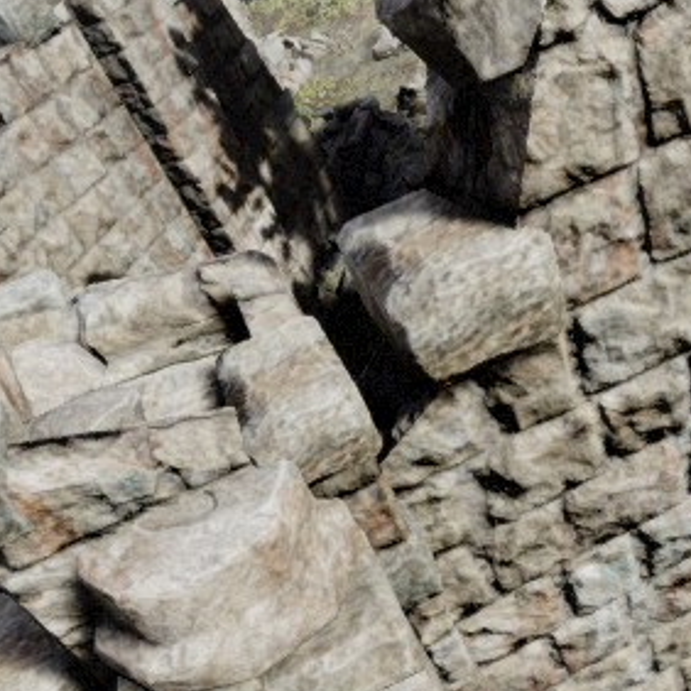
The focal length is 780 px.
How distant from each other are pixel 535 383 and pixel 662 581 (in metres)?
1.76

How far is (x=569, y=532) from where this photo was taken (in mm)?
3705

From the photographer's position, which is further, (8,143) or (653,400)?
(8,143)

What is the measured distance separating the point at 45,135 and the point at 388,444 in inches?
289

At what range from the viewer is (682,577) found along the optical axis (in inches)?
163

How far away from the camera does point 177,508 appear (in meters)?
2.67

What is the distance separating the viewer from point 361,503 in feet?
9.48

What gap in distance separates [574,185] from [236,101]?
10424 mm

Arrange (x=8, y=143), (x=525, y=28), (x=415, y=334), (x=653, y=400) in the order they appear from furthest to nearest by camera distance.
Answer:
1. (x=8, y=143)
2. (x=653, y=400)
3. (x=415, y=334)
4. (x=525, y=28)

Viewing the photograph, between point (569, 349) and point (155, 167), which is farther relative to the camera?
point (155, 167)

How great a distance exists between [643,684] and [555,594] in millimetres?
1312

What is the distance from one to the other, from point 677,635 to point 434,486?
2263 mm

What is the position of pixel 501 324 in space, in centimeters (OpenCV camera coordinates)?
(60, -7, 293)

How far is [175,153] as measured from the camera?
10.6 metres

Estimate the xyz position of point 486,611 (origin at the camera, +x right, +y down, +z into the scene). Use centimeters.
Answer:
(73, 136, 380)

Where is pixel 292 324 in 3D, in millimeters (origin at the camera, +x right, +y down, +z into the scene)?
(-183, -61, 3133)

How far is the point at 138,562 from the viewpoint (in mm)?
2509

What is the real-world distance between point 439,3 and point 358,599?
1.93 metres

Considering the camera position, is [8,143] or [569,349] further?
[8,143]

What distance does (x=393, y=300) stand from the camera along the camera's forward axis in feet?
9.28

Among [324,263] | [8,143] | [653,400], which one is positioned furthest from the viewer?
[324,263]

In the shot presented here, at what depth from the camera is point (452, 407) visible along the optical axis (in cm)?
317

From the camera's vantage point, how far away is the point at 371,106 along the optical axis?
15.9 m
